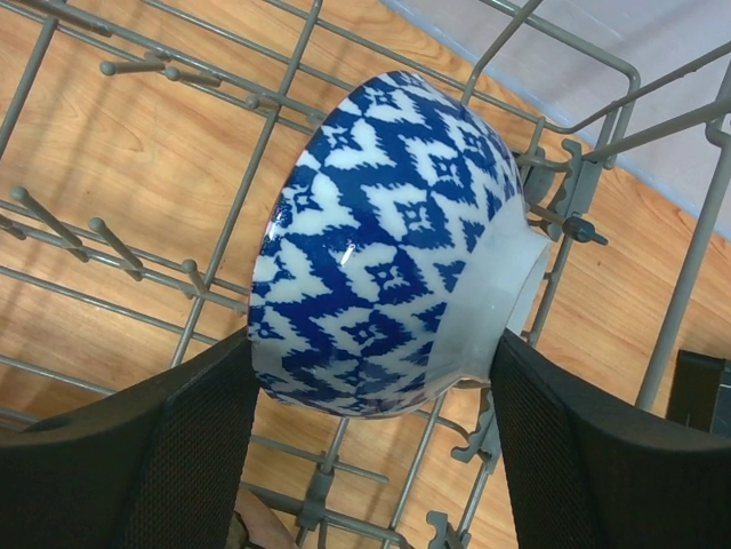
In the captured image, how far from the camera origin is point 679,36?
0.656 feet

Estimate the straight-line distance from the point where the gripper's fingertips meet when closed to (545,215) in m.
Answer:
0.12

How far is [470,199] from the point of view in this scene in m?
0.12

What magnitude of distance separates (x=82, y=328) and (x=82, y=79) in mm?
136

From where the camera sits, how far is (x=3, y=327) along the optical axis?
272 mm

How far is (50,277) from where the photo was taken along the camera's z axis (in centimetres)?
27.4

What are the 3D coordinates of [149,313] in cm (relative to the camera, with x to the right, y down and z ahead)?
(-11.9, 2.2, 28.0)

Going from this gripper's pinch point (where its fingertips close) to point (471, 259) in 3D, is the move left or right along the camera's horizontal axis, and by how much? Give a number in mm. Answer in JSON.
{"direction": "right", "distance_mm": 21}

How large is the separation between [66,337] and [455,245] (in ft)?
0.81

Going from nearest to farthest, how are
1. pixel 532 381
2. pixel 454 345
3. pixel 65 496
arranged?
pixel 65 496 < pixel 532 381 < pixel 454 345

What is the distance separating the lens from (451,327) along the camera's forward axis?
11.8 centimetres

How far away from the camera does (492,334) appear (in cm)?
12.6

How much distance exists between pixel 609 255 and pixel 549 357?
0.08m

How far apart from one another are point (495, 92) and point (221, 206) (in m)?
0.18

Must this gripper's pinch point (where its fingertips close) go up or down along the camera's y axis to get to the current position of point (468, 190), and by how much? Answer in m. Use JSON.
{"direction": "up", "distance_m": 0.038}

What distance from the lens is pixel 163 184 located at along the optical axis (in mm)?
281

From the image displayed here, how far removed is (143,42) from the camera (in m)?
0.24

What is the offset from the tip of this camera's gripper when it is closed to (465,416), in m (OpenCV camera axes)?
(0.057, 0.068, 0.146)

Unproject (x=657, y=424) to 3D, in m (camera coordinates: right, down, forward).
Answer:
(0.047, 0.024, 0.076)

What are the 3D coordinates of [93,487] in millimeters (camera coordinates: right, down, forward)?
(-36, 28, 68)

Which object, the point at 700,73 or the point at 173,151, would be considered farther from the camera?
the point at 173,151

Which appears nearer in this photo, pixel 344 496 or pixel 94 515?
pixel 94 515

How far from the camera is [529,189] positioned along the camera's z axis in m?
0.26

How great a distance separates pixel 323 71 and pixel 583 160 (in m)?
0.16

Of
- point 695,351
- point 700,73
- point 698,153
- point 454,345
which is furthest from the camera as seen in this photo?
point 695,351

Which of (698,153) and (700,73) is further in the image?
(698,153)

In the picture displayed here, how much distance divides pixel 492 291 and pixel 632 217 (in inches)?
9.58
